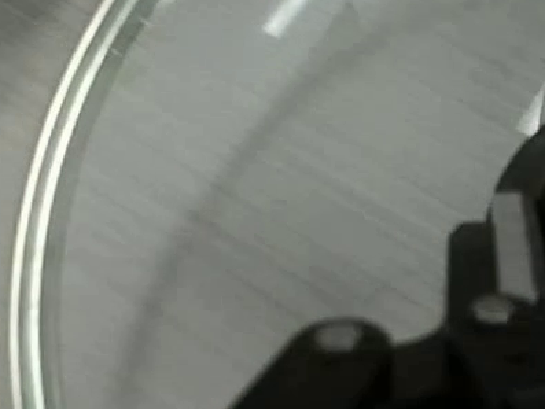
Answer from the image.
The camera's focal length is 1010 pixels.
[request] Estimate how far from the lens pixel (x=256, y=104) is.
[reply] 31 centimetres
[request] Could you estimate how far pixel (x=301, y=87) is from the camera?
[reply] 30 centimetres
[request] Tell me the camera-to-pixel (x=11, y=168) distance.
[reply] 33 centimetres
